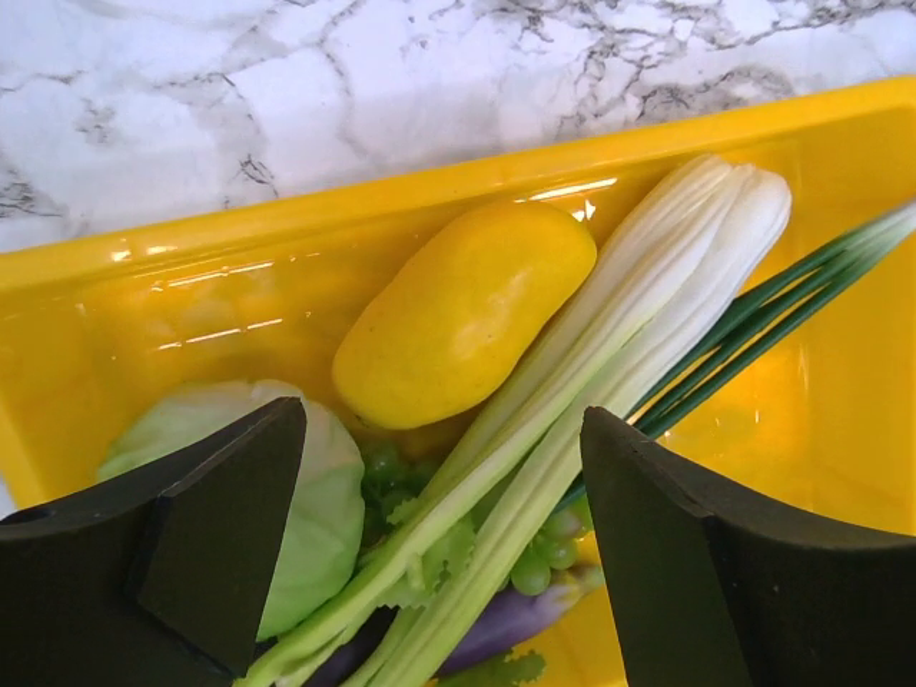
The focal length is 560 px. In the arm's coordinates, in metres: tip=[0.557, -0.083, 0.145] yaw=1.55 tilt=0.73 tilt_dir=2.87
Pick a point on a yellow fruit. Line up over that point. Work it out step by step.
Yellow fruit: at (444, 335)
Where the gripper would land: (408, 370)
Offset right in the picture ≈ 0.014 m
Offset up in the picture ≈ 0.013 m
Picture right, in the arm's axes = (cos(yaw), sin(yaw)) = (cos(1.55), sin(1.55)) = (0.021, 1.000)
Picture up, in the arm's axes = (-sin(yaw), cos(yaw)) = (-1.000, 0.021)
Move = offset right * picture right + offset up * picture up = 0.014 * (0.021, 1.000) + 0.013 * (-1.000, 0.021) = (-0.013, 0.014) m
Goal = tip + move = (0.557, -0.083) + (-0.013, 0.014) = (0.544, -0.069) m
Distance to move = sqrt((-0.013)^2 + 0.014^2) = 0.019 m
Lined up already (within 0.02 m)? 0.019 < 0.02, so yes
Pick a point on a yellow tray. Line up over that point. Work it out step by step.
Yellow tray: at (252, 292)
Where the gripper would land: (408, 370)
Offset right in the picture ≈ -0.061 m
Offset up in the picture ≈ 0.027 m
Picture right, in the arm's axes = (cos(yaw), sin(yaw)) = (cos(1.55), sin(1.55)) = (0.021, 1.000)
Picture up, in the arm's axes = (-sin(yaw), cos(yaw)) = (-1.000, 0.021)
Move = offset right * picture right + offset up * picture up = -0.061 * (0.021, 1.000) + 0.027 * (-1.000, 0.021) = (-0.028, -0.060) m
Goal = tip + move = (0.557, -0.083) + (-0.028, -0.060) = (0.529, -0.143) m
Distance to move = sqrt((-0.028)^2 + (-0.060)^2) = 0.066 m
Lined up already (within 0.02 m)? 0.066 >= 0.02, so no
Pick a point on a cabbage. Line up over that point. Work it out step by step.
Cabbage: at (322, 533)
Where the gripper would land: (408, 370)
Offset right in the picture ≈ -0.033 m
Offset up in the picture ≈ -0.051 m
Picture right, in the arm's axes = (cos(yaw), sin(yaw)) = (cos(1.55), sin(1.55)) = (0.021, 1.000)
Picture up, in the arm's axes = (-sin(yaw), cos(yaw)) = (-1.000, 0.021)
Move = offset right * picture right + offset up * picture up = -0.033 * (0.021, 1.000) + (-0.051) * (-1.000, 0.021) = (0.050, -0.034) m
Goal = tip + move = (0.557, -0.083) + (0.050, -0.034) = (0.607, -0.117) m
Distance to move = sqrt(0.050^2 + (-0.034)^2) = 0.060 m
Lined up already (within 0.02 m)? 0.060 >= 0.02, so no
